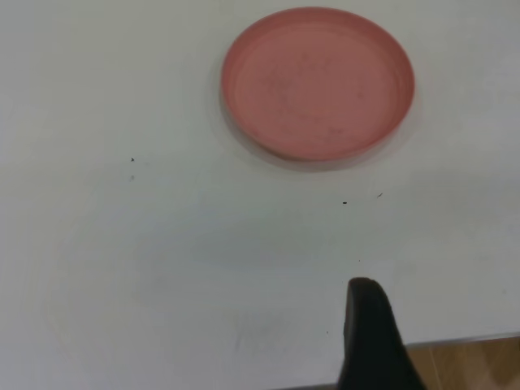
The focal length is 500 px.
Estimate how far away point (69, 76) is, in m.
0.536
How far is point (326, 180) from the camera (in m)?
0.477
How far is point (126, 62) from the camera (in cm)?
54.4
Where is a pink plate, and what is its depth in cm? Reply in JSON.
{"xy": [318, 80], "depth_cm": 52.1}
